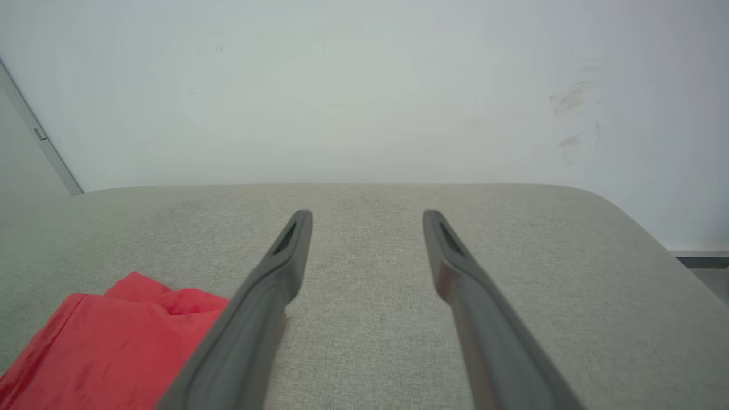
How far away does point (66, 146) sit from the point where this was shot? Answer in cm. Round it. 82 cm
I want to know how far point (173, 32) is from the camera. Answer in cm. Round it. 60 cm
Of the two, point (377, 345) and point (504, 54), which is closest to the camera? point (377, 345)
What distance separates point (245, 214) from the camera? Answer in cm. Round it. 44 cm
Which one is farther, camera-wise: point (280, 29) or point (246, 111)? point (246, 111)
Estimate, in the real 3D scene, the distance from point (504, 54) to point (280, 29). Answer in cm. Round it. 46 cm
